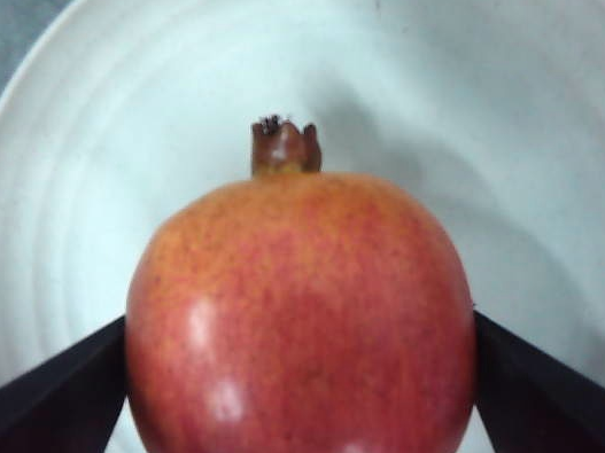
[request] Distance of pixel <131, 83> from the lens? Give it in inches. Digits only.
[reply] 6.1
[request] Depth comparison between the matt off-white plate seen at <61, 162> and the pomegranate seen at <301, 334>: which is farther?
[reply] matt off-white plate
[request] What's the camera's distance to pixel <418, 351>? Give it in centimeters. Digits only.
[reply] 8.8
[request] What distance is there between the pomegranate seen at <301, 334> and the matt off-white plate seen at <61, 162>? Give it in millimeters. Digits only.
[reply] 110
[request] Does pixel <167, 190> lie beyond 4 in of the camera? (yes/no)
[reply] yes
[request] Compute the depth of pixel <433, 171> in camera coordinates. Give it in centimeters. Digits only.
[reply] 14.9
